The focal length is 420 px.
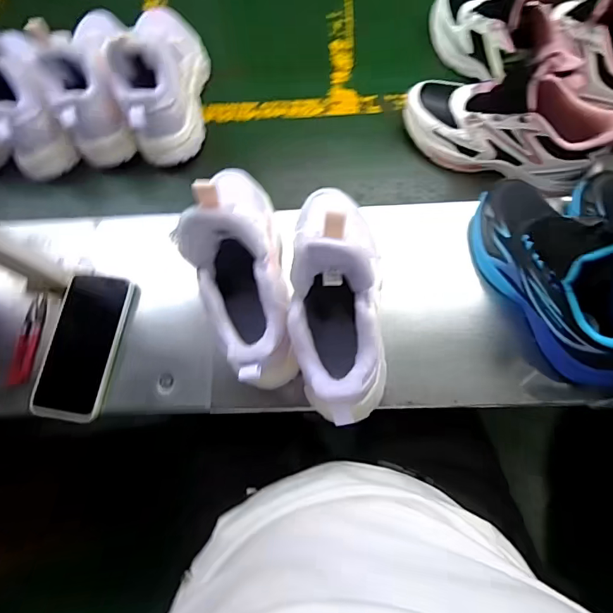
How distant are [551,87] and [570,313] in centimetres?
24.9

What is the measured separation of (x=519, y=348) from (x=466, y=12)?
0.439 m

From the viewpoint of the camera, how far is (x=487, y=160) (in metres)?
0.505

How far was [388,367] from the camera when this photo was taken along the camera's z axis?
462 mm

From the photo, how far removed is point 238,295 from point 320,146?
9.51 inches

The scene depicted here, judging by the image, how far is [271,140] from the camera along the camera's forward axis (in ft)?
1.894

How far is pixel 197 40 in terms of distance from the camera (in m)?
0.607

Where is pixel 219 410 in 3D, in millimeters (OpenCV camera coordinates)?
(-95, 113, 473)

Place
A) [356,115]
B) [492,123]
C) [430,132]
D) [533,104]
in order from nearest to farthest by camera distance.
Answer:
[533,104]
[492,123]
[430,132]
[356,115]

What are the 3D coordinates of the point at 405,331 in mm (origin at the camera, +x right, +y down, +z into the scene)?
(111, 26, 473)

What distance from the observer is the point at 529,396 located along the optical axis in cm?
44.0

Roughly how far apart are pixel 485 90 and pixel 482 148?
64 millimetres

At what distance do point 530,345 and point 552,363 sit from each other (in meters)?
0.027

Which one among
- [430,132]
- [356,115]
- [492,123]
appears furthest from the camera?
[356,115]

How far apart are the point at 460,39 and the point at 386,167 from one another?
203 millimetres

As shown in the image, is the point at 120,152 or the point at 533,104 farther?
the point at 120,152

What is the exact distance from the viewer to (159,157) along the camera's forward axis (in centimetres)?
55.5

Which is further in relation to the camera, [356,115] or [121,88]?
[356,115]

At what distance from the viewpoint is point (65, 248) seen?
537 mm

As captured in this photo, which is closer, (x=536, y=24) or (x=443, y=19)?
(x=536, y=24)

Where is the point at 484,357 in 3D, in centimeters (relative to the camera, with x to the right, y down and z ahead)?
(19.3, 5.4, 45.9)

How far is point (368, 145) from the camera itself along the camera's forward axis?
56.2 centimetres

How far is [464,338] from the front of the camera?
464 mm
